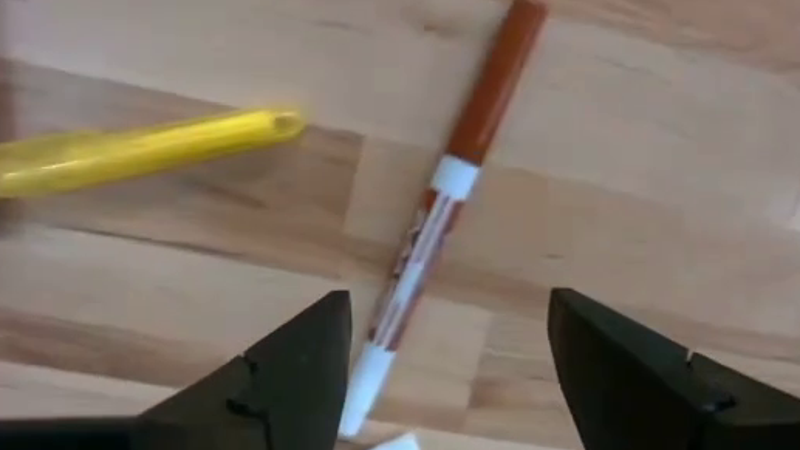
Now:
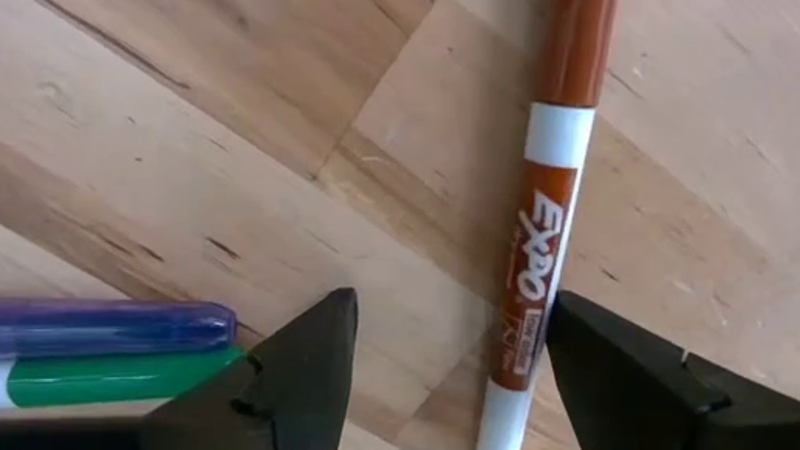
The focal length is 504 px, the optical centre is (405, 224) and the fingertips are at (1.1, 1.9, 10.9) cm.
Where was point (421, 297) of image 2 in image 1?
[438, 325]
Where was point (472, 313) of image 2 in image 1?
[477, 321]
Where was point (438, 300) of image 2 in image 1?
[450, 320]
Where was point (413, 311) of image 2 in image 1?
[437, 336]
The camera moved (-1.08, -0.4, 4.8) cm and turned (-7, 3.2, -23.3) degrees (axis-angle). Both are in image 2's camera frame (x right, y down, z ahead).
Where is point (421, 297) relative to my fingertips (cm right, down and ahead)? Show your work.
In image 1: (438, 325)
Lens distortion: small
With the camera's turn undone = (438, 325) rotated by (7, -3.2, 23.3) degrees = (381, 263)
Parallax in x = 381 - 421 = -40 px
Pixels from centre = 381 - 405 = -24 px
Depth = (focal length * move right - pixels from centre * move ahead) / parallax = (504 * (-1.08) - (-24) * 4.8) / (-40) = (-544.32 - (-115.2)) / (-40) = -429.12 / (-40) = 10.7 cm
Right of the camera = (x - centre x) * depth / focal length = (421 - 405) * 10.7 / 504 = 0.3 cm
Down from the camera = (y - centre y) * depth / focal length = (297 - 224) * 10.7 / 504 = 1.5 cm
Offset = (right, down, depth) - fingertips = (0.3, 1.5, 10.7) - (1.1, 1.9, 10.9) = (-0.8, -0.4, -0.2) cm
Would closing now pinch that exact spot? yes
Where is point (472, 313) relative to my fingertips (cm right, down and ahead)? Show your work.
In image 1: (477, 321)
Lens distortion: small
With the camera's turn undone = (477, 321) rotated by (7, -3.2, 23.3) degrees = (417, 274)
Parallax in x = 417 - 472 = -55 px
Pixels from centre = 417 - 405 = 12 px
Depth = (focal length * move right - pixels from centre * move ahead) / parallax = (504 * (-1.08) - 12 * 4.8) / (-55) = (-544.32 - 57.6) / (-55) = -601.92 / (-55) = 10.9 cm
Right of the camera = (x - centre x) * depth / focal length = (472 - 405) * 10.9 / 504 = 1.4 cm
Down from the camera = (y - centre y) * depth / focal length = (313 - 224) * 10.9 / 504 = 1.9 cm
Offset = (right, down, depth) - fingertips = (1.4, 1.9, 10.9) - (1.1, 1.9, 10.9) = (0.3, 0.0, 0.0) cm
Would closing now pinch that exact spot? yes
